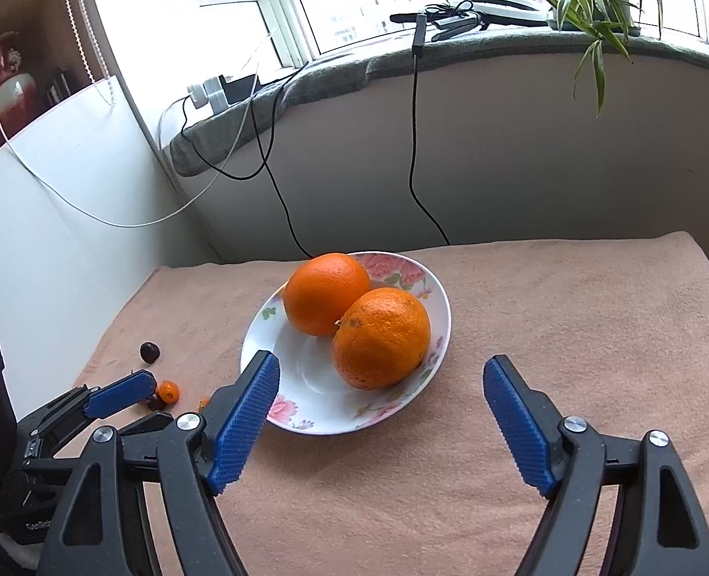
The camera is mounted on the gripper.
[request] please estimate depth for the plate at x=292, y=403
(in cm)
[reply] The depth is 23.4 centimeters.
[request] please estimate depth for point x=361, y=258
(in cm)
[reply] The depth is 30.9 centimeters.
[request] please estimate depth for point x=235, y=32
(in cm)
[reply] The depth is 72.8 centimeters.
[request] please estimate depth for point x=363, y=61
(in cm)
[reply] The depth is 32.8 centimeters.
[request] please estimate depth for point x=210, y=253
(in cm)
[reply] The depth is 69.2 centimeters.
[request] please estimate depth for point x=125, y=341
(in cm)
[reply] The depth is 42.3 centimeters.
